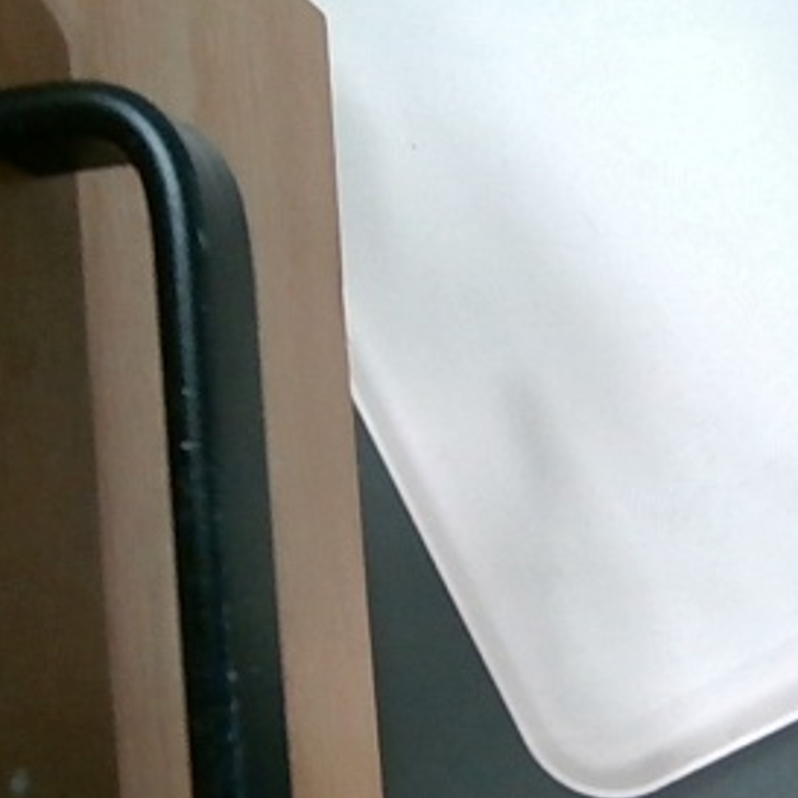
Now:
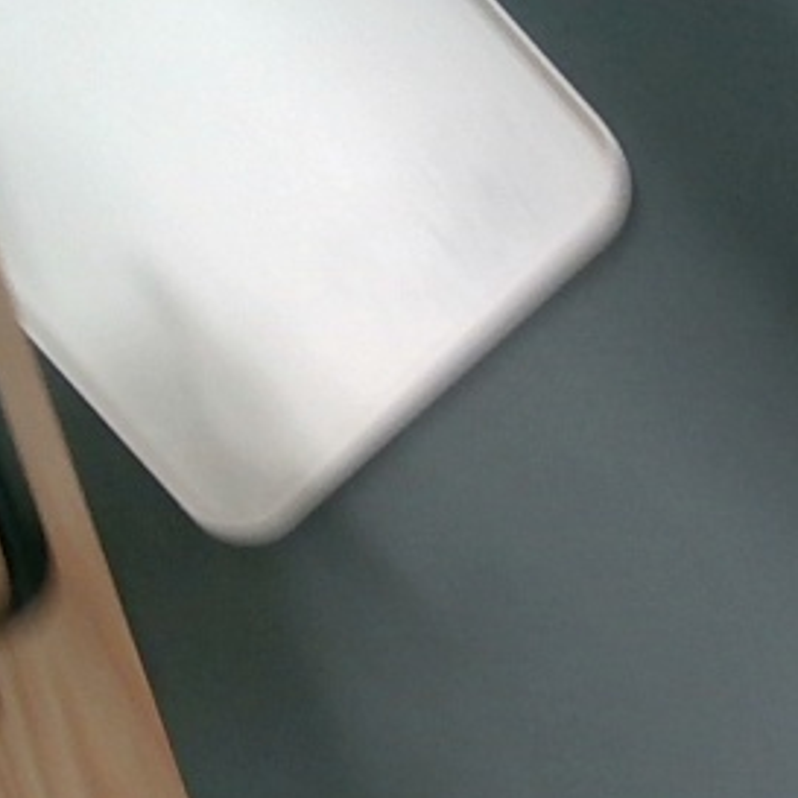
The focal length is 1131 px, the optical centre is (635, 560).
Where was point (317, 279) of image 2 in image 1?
[766, 467]
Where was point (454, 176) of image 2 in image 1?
out of view
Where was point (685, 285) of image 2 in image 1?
out of view
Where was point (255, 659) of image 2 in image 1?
out of view
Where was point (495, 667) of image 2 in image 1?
out of view
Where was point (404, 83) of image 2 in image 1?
out of view
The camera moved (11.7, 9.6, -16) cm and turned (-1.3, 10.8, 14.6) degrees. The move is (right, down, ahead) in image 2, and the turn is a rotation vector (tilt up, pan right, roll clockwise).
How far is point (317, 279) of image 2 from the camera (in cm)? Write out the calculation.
Match in image 1: (766, 467)
Lens distortion: small
Corrected for the turn = (766, 467) rotated by (1.3, -10.8, -14.6) degrees = (523, 439)
Parallax in x = 523 − 317 = 206 px
Pixels from centre = 523 − 635 = -112 px
Depth = (focal length × move right − pixels from centre × move ahead) / parallax = (1131 × 11.7 − (-112) × (-16)) / 206 = (13232.7 − 1792) / 206 = 11440.7 / 206 = 55.5 cm
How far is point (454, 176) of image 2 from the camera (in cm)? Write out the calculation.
Match in image 1: out of view, so can't triangulate
Depth by eye ≈ 54.4 cm
